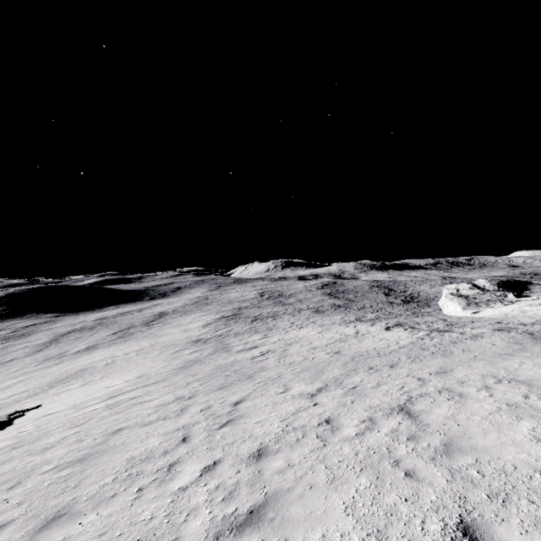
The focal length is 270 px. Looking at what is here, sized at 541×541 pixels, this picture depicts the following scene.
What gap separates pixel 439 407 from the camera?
290 inches

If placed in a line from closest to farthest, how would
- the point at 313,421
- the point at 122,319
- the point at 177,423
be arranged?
the point at 313,421 < the point at 177,423 < the point at 122,319

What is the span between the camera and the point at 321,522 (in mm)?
4125

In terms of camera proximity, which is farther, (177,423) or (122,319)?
(122,319)

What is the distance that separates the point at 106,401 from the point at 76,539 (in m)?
10.7

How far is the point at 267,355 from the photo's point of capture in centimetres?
1930

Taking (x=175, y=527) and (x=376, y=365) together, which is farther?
(x=376, y=365)

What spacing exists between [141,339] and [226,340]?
1965 centimetres

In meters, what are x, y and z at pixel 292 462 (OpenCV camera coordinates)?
(0.48, 4.13, 5.81)

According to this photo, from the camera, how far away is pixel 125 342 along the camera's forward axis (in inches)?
1698

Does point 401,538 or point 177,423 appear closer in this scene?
point 401,538

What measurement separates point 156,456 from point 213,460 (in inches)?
68.5

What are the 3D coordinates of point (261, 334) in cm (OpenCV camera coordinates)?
(-108, 778, 3297)

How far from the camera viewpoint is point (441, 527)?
12.2ft

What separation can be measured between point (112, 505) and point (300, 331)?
2671 centimetres

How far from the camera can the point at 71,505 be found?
18.2ft

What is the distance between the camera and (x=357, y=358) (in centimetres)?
1459

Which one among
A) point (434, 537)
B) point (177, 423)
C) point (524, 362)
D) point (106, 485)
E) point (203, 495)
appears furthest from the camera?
point (524, 362)

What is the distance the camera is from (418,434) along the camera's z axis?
622cm

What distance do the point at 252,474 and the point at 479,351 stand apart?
12.5 metres

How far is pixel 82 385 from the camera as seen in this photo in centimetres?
2211

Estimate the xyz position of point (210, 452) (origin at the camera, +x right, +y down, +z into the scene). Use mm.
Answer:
(-1497, 4577, 6797)

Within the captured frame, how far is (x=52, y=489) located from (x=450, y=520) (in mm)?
8091
